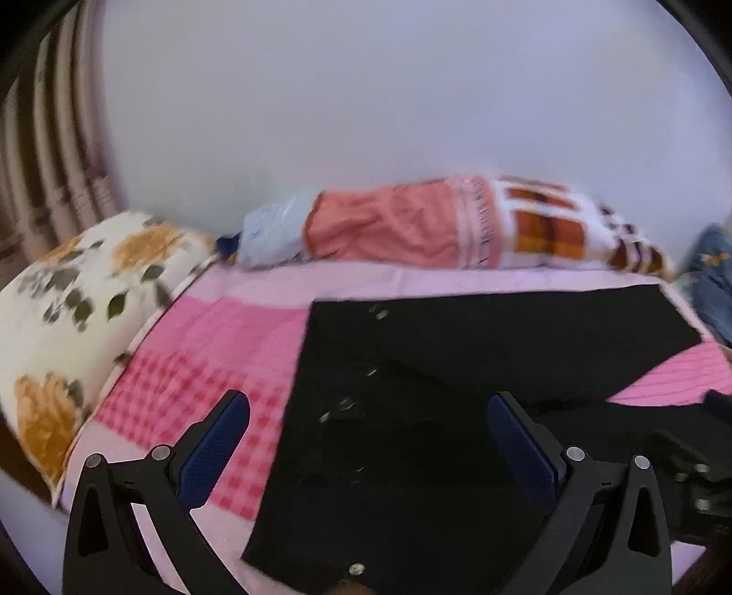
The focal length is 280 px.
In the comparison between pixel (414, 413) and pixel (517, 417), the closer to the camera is pixel (517, 417).
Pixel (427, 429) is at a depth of 238 millimeters.
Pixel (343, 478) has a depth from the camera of 202 millimeters.
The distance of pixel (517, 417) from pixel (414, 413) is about 180 millimeters.
